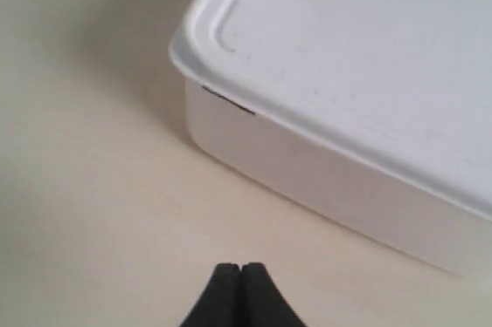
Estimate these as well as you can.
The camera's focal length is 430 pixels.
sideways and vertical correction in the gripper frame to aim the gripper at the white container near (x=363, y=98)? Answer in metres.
0.052 m right, 0.041 m up

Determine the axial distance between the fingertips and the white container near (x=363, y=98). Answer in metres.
0.077 m

